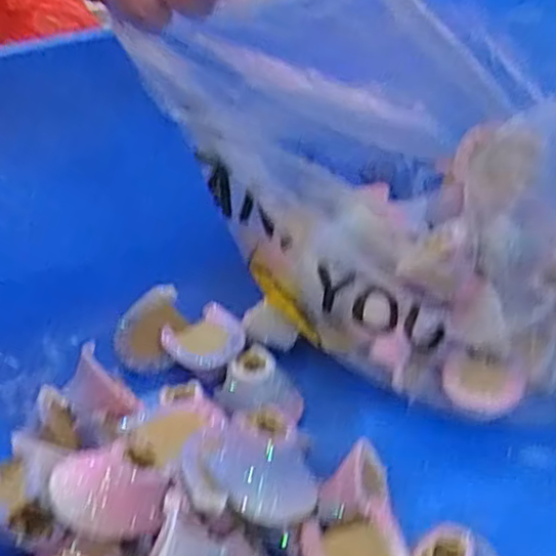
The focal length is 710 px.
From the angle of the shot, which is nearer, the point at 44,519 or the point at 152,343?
the point at 44,519

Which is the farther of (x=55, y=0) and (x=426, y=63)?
(x=55, y=0)

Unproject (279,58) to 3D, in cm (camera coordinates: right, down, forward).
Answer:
(0.1, -10.9, 37.1)

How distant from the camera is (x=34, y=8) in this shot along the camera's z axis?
118.5 centimetres

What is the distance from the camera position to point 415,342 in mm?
384

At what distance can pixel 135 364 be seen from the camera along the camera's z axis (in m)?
0.442

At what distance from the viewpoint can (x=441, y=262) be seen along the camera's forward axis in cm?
40.5

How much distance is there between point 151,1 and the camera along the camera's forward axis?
1.067ft

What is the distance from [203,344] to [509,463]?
0.192 metres

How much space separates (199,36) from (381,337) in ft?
0.579

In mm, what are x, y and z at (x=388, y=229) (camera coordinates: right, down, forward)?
(68, -29, 444)

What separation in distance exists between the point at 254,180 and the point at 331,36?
0.268ft

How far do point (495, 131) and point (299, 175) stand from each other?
116 mm

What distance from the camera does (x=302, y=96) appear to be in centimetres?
38.8

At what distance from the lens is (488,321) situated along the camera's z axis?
40.8 centimetres

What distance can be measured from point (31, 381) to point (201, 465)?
177 mm

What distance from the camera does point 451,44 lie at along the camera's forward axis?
41.4 centimetres

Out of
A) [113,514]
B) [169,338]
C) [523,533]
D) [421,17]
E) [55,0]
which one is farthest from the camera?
[55,0]

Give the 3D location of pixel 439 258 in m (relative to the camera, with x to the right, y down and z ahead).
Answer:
(0.092, -0.010, 0.406)

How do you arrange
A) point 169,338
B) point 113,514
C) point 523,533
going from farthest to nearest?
point 169,338
point 523,533
point 113,514

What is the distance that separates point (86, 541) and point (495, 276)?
0.261 m

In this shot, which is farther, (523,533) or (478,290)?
(478,290)

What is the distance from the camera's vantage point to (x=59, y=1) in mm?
1162
